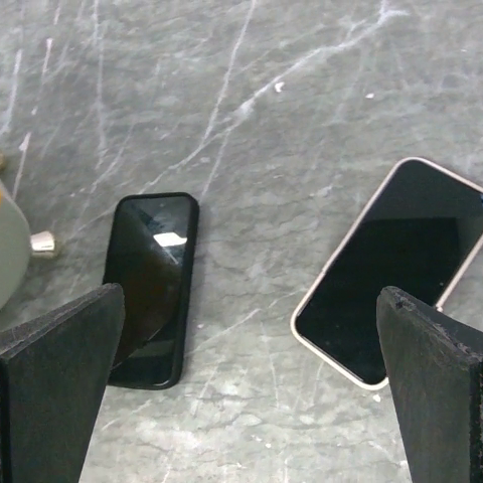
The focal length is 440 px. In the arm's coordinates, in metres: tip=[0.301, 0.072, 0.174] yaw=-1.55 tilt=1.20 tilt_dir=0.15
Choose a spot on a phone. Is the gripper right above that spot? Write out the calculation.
Phone: at (429, 216)
Spot straight below the gripper: (329, 335)
Gap right in the picture: about 0.070 m
Gap up in the picture: about 0.076 m
Picture right, in the arm's axes = (cos(yaw), sin(yaw)) = (cos(-1.55), sin(-1.55)) = (0.021, -1.000)
Picture up, in the arm's axes = (-sin(yaw), cos(yaw)) = (1.000, 0.021)
Move = gap right * picture right + gap up * picture up = 0.070 * (0.021, -1.000) + 0.076 * (1.000, 0.021) = (0.077, -0.068) m
Target = tip + move = (0.301, 0.072) + (0.077, -0.068) = (0.378, 0.004) m
Length of the move = sqrt(0.077^2 + (-0.068)^2) = 0.103 m
Lined up (within 0.02 m)? 0.103 >= 0.02, so no
